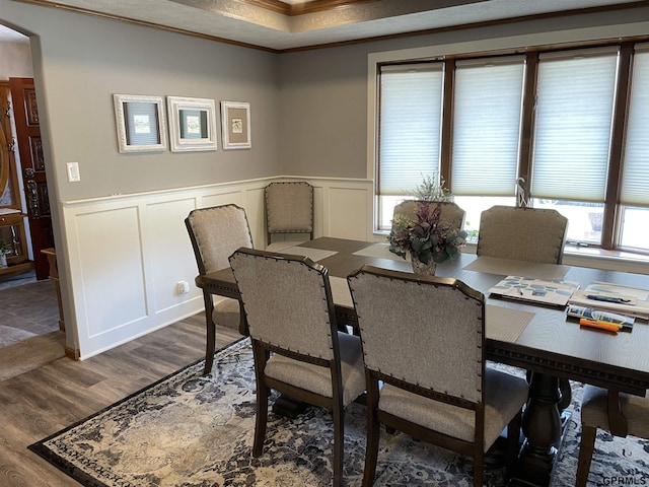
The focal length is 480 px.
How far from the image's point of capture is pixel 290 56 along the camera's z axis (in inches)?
186

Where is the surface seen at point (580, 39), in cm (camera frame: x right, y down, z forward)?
(181, -144, 339)

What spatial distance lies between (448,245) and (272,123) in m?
3.11

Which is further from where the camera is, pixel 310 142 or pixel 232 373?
pixel 310 142

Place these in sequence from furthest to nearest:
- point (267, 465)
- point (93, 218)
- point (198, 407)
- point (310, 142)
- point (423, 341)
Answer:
point (310, 142)
point (93, 218)
point (198, 407)
point (267, 465)
point (423, 341)

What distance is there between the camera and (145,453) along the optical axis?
2.33 metres

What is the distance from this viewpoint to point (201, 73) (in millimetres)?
4012

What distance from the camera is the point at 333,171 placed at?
473 cm

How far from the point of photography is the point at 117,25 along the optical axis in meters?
3.34

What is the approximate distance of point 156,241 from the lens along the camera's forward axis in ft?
12.4

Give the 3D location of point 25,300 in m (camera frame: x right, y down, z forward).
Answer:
(-2.88, 0.55, 4.62)

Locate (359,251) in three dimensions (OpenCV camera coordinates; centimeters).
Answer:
(22, 5, 299)

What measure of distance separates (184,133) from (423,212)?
7.90 ft

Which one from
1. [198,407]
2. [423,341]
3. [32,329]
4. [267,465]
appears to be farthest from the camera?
[32,329]

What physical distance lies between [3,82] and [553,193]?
5561mm

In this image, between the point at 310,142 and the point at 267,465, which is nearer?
the point at 267,465

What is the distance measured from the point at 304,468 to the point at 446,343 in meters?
1.05

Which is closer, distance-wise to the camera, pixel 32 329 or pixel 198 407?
pixel 198 407

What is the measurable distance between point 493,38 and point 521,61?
302 mm

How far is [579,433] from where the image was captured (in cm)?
242

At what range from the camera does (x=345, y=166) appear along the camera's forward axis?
4.64m

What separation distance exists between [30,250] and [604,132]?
5.93 metres

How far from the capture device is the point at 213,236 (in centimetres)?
292
